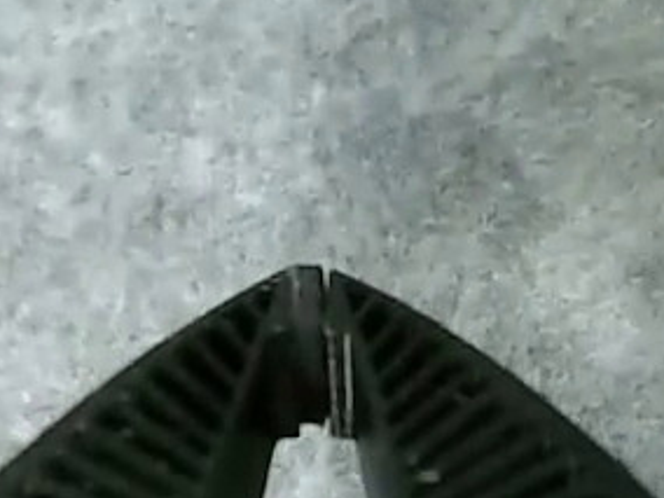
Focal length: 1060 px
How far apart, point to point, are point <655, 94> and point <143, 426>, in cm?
7.1 cm.
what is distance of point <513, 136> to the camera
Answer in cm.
12.9 cm.
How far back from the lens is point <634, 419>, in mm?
145 mm.
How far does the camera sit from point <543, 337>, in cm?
14.0 cm.
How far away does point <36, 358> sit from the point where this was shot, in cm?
14.4 cm.
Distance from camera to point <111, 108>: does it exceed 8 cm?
Yes.
